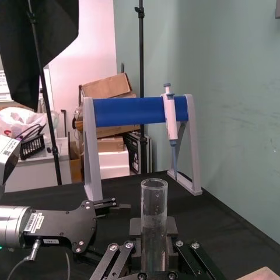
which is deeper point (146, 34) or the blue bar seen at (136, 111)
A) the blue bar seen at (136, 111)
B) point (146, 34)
B
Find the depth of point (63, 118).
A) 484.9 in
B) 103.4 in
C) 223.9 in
B
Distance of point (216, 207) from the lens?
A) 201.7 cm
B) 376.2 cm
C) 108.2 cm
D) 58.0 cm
D
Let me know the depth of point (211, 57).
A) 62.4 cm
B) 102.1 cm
B
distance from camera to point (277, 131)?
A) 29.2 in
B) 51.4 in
A
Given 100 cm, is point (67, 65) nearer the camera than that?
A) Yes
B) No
B
